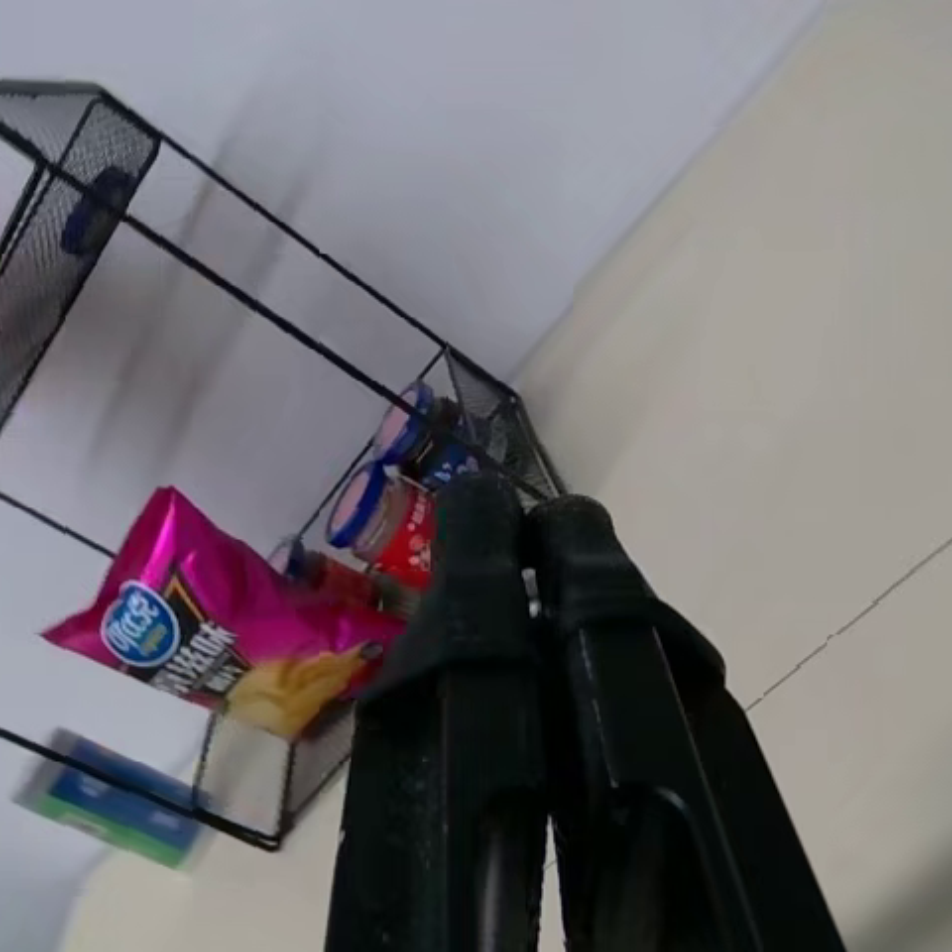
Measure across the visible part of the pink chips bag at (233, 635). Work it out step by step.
Physical size ≈ 15.7 cm
Endpoints: (111, 564), (335, 695)
Size in pixels = √((335 − 111)² + (695 − 564)²) = 259 px
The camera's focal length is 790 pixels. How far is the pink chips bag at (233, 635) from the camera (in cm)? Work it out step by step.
Depth = focal length × physical size / size in pixels = 790 × 15.7 / 259 = 47.9 cm
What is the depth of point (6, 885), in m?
0.87
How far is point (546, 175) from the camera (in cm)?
55.4
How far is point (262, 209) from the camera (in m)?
0.55
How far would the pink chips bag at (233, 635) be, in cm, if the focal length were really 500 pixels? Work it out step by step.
Depth = focal length × physical size / size in pixels = 500 × 15.7 / 259 = 30.3 cm
